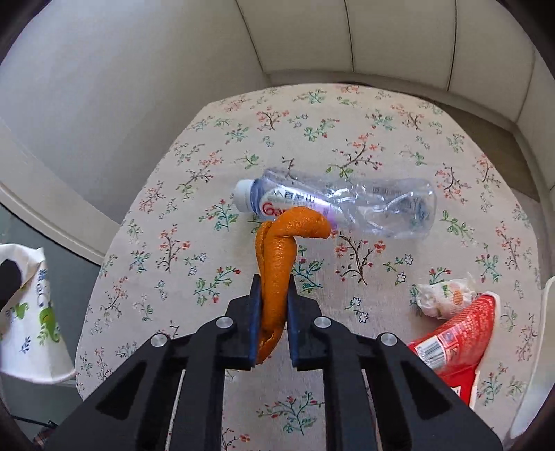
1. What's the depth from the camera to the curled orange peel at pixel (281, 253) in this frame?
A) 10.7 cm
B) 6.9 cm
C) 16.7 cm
A)
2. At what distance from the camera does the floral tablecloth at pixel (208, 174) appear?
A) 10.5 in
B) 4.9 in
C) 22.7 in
A)
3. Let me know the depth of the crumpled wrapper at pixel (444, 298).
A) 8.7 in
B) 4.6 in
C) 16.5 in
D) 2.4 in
B)
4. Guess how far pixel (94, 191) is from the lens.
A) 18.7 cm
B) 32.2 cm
B)
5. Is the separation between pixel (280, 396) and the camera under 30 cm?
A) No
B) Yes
B)
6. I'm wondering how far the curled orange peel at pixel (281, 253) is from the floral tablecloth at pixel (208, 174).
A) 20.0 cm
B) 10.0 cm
A)
